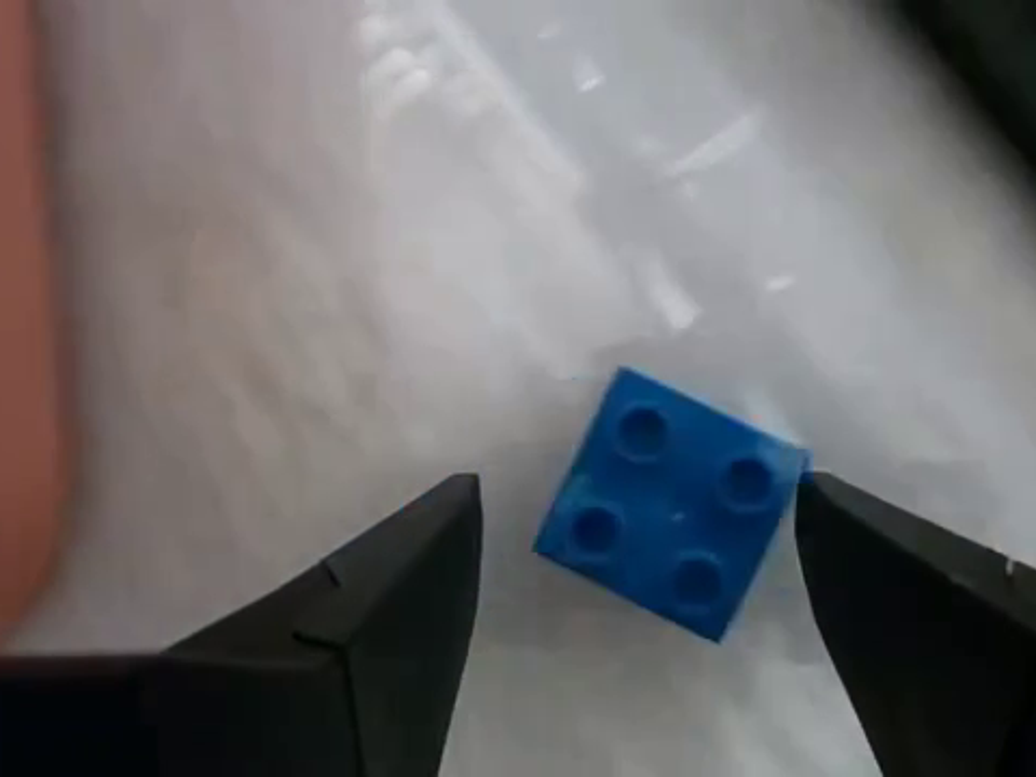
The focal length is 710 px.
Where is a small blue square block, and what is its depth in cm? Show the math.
Location: (670, 503)
Edge pixels: (575, 457), (766, 549)
Size in pixels = sqrt((766 - 575)^2 + (549 - 457)^2) = 212 px
Actual size ≈ 3.1 cm
Distance from the camera = focal length * actual size / size in pixels = 710 * 3.1 / 212 = 10.4 cm
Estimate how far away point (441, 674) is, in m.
0.081
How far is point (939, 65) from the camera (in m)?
0.117
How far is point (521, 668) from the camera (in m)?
0.124
